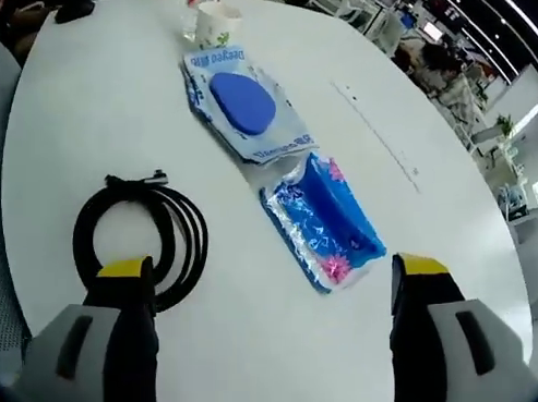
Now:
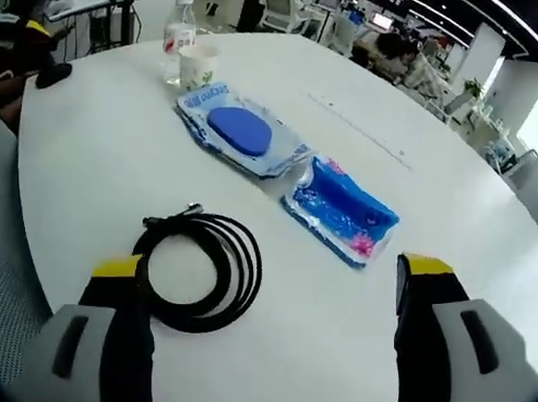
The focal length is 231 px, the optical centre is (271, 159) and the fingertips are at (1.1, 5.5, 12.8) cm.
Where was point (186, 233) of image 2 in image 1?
[143, 202]
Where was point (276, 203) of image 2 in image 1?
[254, 194]
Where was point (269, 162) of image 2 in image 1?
[260, 146]
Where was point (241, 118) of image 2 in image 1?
[247, 89]
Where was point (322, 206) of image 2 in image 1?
[304, 211]
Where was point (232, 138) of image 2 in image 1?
[229, 109]
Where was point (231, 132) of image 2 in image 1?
[230, 102]
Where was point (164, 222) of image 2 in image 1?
[123, 184]
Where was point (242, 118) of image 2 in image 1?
[248, 89]
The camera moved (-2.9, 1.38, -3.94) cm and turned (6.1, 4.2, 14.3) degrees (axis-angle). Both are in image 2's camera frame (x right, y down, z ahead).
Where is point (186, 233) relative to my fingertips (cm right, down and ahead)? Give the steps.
Match in image 1: (143, 202)
Lens distortion: too large to triangulate
Estimated depth ≈ 20.9 cm
Right of the camera ≈ -8.5 cm
Down from the camera ≈ 7.3 cm
From the fingertips = (right, down, depth) - fingertips = (-8.5, 7.3, 20.9) - (1.1, 5.5, 12.8) = (-9.6, 1.8, 8.1) cm
Between the fingers? no
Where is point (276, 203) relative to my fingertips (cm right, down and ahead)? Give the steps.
Match in image 1: (254, 194)
Lens distortion: small
Without the rotation = (254, 194) rotated by (-6.1, -4.2, -14.3) degrees = (249, 225)
Disparity in x = 249 - 276 = -27 px
Pixels from centre = 249 - 271 = -22 px
Depth = (focal length * move right - pixels from centre * move ahead) / disparity = (231 * (-2.9) - (-22) * (-3.94)) / (-27) = (-669.9 - 86.68) / (-27) = -756.58 / (-27) = 28.0 cm
Right of the camera = (x - centre x) * depth / focal length = (276 - 271) * 28.0 / 231 = 0.6 cm
Down from the camera = (y - centre y) * depth / focal length = (203 - 159) * 28.0 / 231 = 5.3 cm
From the fingertips = (right, down, depth) - fingertips = (0.6, 5.3, 28.0) - (1.1, 5.5, 12.8) = (-0.5, -0.2, 15.2) cm
Between the fingers? no
